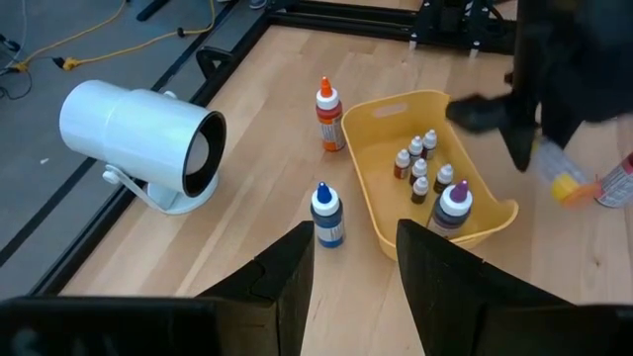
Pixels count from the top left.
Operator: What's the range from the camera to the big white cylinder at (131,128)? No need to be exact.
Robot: Around 335 mm.
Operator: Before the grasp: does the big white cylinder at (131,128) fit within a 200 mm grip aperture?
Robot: yes
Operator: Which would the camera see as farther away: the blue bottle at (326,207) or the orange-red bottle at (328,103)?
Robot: The orange-red bottle lies farther out.
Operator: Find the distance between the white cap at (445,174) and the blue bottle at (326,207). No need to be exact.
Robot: It comes to 164 mm.
